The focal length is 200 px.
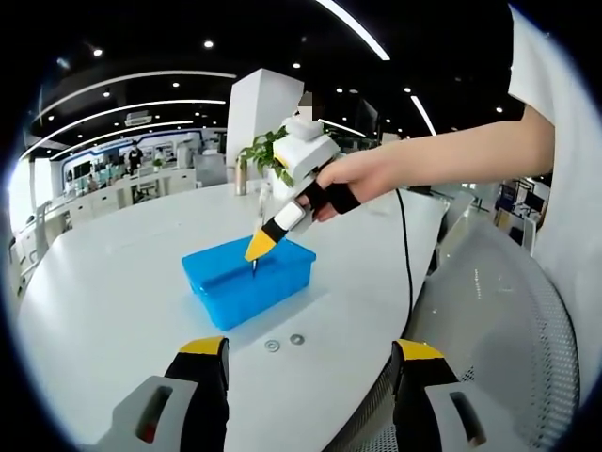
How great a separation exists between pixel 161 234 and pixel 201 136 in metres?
5.364

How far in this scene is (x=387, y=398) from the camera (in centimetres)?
14.2

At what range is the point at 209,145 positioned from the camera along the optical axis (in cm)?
441.0

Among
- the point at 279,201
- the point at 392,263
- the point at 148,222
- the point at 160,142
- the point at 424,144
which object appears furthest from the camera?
the point at 160,142

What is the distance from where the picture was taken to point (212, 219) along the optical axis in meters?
0.540

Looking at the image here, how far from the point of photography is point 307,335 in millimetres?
219

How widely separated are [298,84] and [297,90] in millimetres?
129

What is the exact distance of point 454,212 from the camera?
926mm

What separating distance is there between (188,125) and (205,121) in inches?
19.05

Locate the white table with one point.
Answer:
(114, 283)

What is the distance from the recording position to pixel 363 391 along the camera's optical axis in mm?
153

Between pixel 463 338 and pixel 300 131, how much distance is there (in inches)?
12.48

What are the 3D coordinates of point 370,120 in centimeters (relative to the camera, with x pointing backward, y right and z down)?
(-159.4, 56.0, -120.7)

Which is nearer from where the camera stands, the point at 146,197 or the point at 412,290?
the point at 412,290

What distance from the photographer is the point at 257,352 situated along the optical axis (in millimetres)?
189

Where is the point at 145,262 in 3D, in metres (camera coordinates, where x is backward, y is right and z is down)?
(-0.303, -0.346, 0.036)

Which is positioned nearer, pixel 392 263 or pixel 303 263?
pixel 303 263

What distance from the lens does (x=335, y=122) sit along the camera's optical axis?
4191 mm
